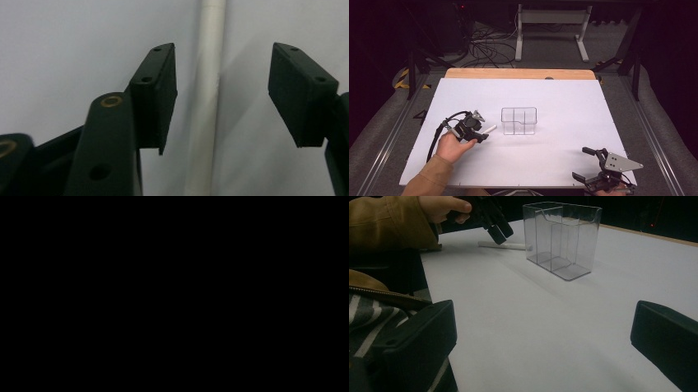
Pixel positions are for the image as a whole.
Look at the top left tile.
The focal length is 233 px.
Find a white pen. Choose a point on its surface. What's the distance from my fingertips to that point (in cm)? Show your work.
Where the fingertips would meet: at (228, 76), depth ≈ 11.2 cm
White pen: at (211, 76), depth ≈ 12.4 cm
Forward = object depth − fingertip depth = 12.4 − 11.2 = 1.2 cm
Right of the fingertips ≈ -0.8 cm
Down from the fingertips ≈ 0.1 cm
Total distance = √(forward² + right² + down²) = √(1.2² + (-0.8)² + 0.1²) = 1.4 cm
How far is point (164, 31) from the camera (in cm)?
13.8
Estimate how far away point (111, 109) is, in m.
0.069
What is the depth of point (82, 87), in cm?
13.7
